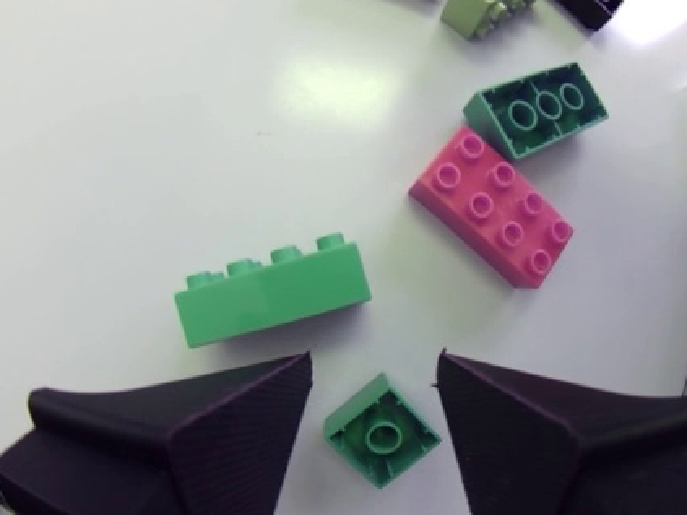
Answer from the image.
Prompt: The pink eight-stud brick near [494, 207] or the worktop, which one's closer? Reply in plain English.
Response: When the worktop and the pink eight-stud brick near [494, 207] are compared by distance to the camera, the closer is the pink eight-stud brick.

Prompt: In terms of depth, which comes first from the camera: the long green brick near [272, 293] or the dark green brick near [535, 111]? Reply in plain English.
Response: Of the long green brick near [272, 293] and the dark green brick near [535, 111], the shallower in depth is the long green brick.

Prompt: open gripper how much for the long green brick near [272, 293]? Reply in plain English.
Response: Measured across, the long green brick near [272, 293] comes to 2.0cm.

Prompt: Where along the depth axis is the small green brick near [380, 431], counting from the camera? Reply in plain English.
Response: Measured from the camera, the small green brick near [380, 431] is 13.0cm away.

